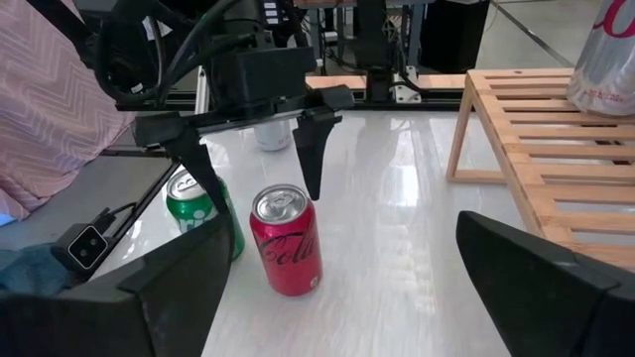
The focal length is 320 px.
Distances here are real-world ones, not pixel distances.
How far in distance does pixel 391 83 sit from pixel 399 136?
13.3 cm

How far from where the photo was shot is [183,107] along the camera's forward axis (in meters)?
0.771

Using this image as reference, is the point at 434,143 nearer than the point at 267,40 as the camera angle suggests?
No

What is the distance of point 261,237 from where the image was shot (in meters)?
0.293

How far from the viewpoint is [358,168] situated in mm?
551

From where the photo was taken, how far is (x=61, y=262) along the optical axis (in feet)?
1.307

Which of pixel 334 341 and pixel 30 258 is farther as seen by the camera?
pixel 30 258

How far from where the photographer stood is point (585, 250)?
7.53 inches

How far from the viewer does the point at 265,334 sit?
0.343 metres

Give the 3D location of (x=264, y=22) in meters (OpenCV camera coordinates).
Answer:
(-0.042, -0.125, 0.255)

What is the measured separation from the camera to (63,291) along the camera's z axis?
0.401 meters

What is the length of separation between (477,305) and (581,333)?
1.077 feet

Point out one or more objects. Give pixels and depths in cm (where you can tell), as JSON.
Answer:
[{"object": "green soda can", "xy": [203, 215]}, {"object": "upright red cola can", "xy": [286, 241], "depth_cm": 29.2}]

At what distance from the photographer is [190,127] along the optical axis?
22.9cm

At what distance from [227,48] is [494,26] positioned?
409.4cm

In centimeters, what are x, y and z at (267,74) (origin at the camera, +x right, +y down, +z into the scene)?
(-3.2, -6.6, 20.5)

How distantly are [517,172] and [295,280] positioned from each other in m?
0.224

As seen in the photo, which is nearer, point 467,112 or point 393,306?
point 393,306
